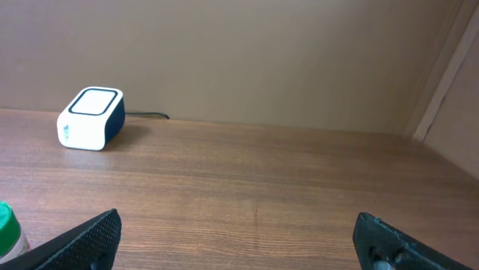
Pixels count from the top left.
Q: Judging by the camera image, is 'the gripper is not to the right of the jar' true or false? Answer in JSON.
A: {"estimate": "false"}
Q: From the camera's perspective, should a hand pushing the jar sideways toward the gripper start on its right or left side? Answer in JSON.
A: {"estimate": "left"}
